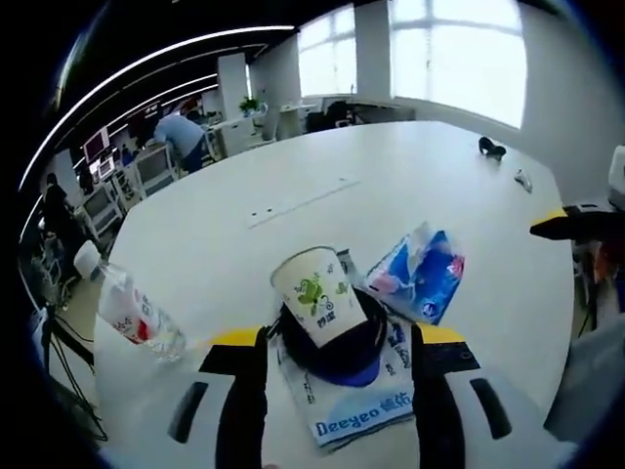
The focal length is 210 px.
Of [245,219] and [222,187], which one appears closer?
[245,219]

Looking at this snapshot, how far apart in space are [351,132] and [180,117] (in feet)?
6.726

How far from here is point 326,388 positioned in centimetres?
16.3

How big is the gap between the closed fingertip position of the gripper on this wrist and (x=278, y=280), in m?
0.079

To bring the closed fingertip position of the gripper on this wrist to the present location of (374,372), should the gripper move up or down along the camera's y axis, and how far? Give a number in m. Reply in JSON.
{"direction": "down", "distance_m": 0.078}

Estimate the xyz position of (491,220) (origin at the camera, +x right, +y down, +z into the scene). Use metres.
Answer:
(0.348, -0.045, 0.356)

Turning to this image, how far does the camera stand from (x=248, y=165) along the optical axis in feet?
2.135

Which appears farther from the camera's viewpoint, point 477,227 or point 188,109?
point 188,109

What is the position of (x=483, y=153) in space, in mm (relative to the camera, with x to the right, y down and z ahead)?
(750, -433, 762)

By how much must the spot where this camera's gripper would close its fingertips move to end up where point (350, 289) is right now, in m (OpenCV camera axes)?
(0.018, -0.006, 0.058)

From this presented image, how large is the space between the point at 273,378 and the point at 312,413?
0.180ft

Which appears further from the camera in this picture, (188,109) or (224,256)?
(188,109)

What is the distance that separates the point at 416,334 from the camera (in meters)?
0.091

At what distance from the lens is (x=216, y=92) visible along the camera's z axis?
3.798 meters

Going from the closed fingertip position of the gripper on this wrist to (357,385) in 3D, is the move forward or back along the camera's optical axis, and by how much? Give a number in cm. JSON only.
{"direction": "forward", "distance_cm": 3.7}

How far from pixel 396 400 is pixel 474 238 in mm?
304

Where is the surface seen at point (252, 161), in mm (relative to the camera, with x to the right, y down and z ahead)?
(-299, -291, 681)

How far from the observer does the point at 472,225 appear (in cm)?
34.6

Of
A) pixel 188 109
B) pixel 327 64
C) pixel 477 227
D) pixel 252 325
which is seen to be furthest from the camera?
pixel 188 109

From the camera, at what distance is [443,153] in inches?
27.11

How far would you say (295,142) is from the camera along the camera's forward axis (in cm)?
84.2

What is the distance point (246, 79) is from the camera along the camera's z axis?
3788 mm

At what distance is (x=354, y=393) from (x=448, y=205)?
403 millimetres

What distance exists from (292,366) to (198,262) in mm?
249

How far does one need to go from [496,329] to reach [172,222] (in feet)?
2.269

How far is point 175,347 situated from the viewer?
0.176 m

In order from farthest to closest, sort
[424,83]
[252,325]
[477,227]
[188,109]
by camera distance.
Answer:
[188,109]
[424,83]
[477,227]
[252,325]
